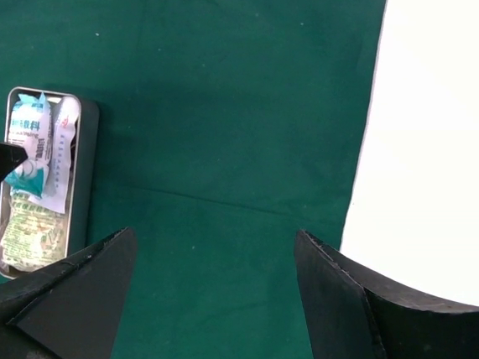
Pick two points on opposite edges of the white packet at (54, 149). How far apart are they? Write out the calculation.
True size ≈ 11.0 cm
Endpoints: (46, 207), (63, 97)
Apparent size = √((63 - 46)² + (207 - 97)²) = 111 px
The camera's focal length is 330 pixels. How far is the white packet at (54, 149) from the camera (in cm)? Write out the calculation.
Distance = focal length · true size / apparent size = 330 · 11.0 / 111 = 32.7 cm
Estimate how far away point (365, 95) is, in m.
0.27
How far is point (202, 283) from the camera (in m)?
0.32
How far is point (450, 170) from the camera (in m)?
0.26
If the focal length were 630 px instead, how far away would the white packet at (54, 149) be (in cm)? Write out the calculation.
Distance = focal length · true size / apparent size = 630 · 11.0 / 111 = 62.4 cm
